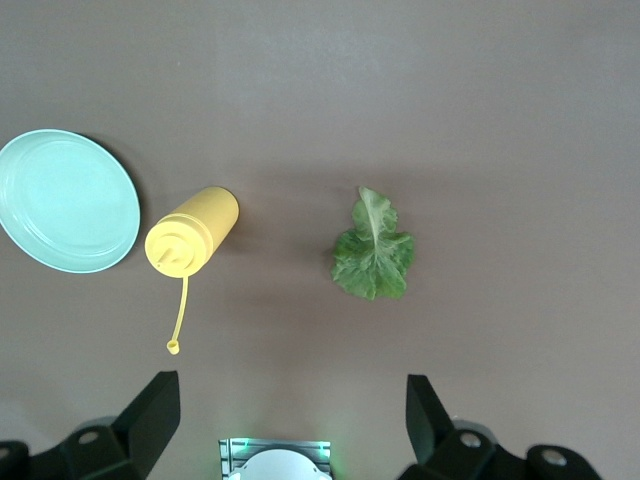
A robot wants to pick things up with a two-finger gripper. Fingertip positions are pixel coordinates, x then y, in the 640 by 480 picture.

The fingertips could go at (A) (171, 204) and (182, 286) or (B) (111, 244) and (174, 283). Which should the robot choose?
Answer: A

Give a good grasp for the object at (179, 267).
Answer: [[146, 218], [207, 275]]

